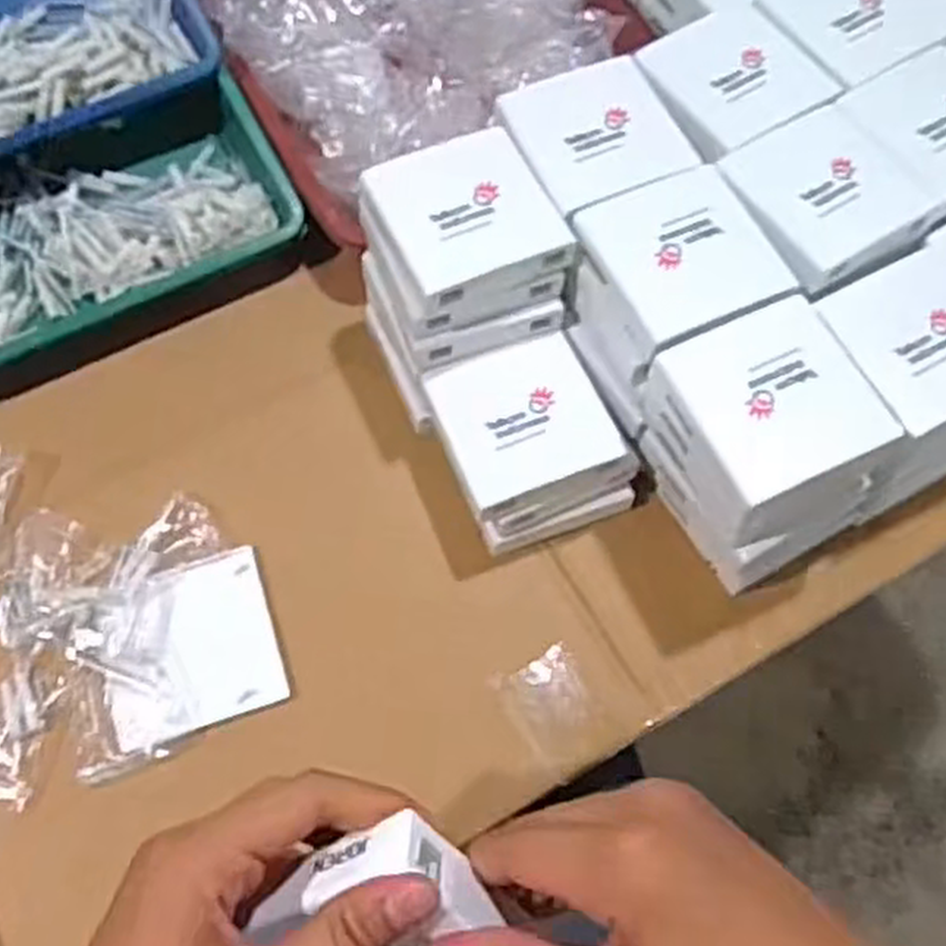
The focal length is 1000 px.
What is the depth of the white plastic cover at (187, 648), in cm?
51.8
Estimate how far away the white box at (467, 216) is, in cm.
52.0
